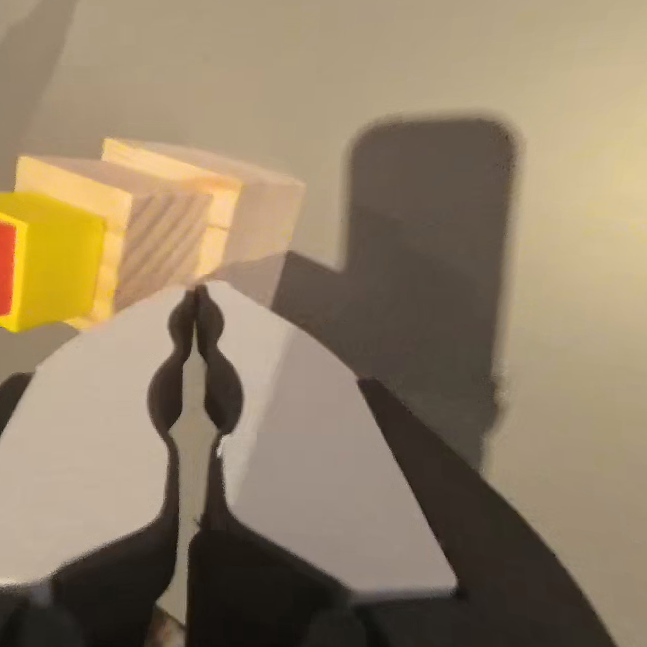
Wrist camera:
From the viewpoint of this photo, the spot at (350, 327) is 20.5 centimeters away.
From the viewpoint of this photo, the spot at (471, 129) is 18.0 centimeters away.
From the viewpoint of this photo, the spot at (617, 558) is 19.2 centimeters away.
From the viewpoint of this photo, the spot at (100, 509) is 6.6 centimeters away.
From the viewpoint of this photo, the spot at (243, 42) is 19.6 centimeters away.
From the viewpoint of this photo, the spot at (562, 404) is 18.8 centimeters away.
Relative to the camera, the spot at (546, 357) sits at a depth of 18.7 centimeters.
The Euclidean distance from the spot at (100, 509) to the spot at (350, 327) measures 14.5 centimeters.
